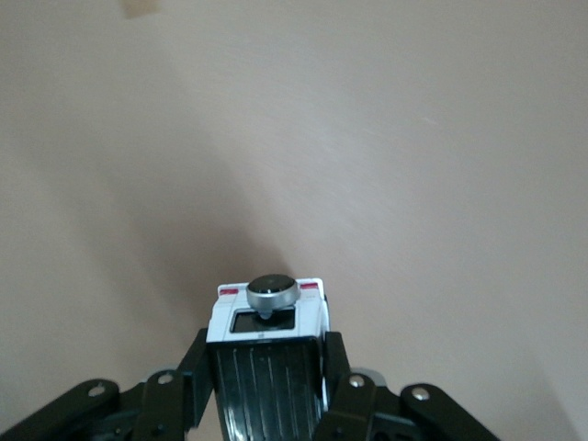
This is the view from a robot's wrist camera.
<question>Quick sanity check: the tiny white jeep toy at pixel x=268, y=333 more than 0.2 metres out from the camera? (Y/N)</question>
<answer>N</answer>
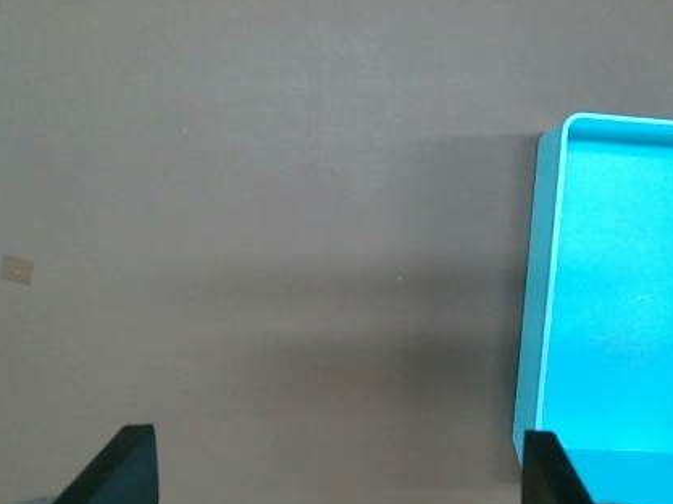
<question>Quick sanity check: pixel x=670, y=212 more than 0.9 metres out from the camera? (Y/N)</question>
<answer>N</answer>
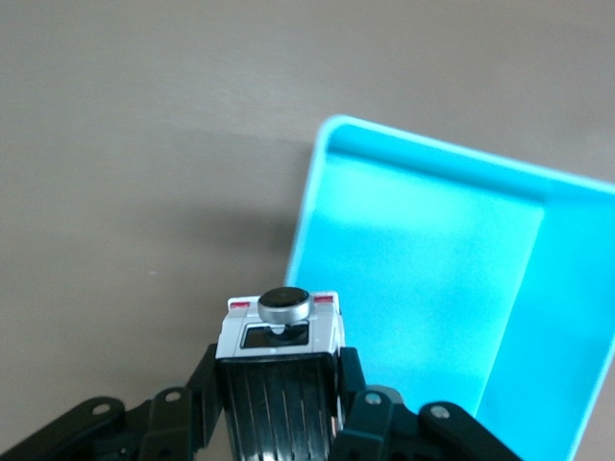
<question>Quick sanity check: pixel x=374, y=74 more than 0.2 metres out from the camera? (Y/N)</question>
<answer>Y</answer>
